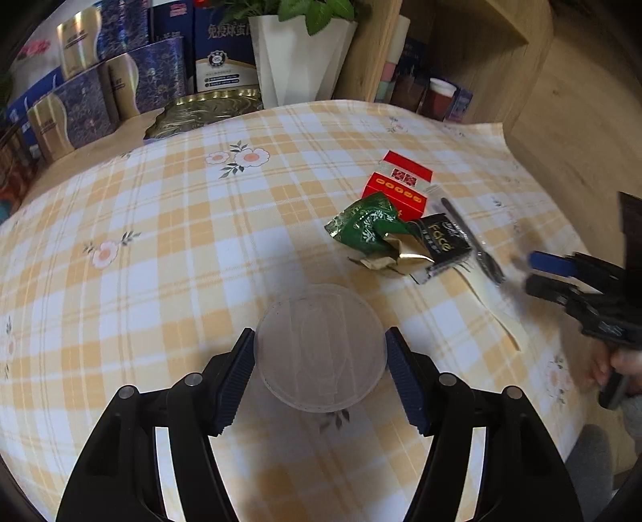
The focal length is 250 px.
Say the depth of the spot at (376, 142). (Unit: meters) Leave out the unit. 0.303
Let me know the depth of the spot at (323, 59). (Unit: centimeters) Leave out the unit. 27.9
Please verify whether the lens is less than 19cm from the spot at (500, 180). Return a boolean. false
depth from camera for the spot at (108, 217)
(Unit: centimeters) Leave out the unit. 17.2
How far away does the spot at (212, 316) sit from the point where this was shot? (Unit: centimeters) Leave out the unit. 14.5
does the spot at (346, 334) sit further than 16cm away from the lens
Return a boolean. false
